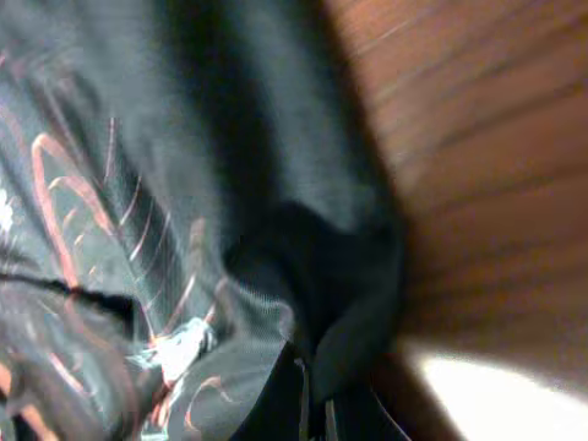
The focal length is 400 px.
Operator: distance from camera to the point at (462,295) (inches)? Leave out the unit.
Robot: 2.9
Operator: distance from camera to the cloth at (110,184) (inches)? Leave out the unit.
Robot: 5.6
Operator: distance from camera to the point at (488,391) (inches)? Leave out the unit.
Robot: 3.1
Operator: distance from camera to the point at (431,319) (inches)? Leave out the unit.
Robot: 3.2
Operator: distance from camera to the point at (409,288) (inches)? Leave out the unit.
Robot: 3.2
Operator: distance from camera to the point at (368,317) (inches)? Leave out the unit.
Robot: 3.4
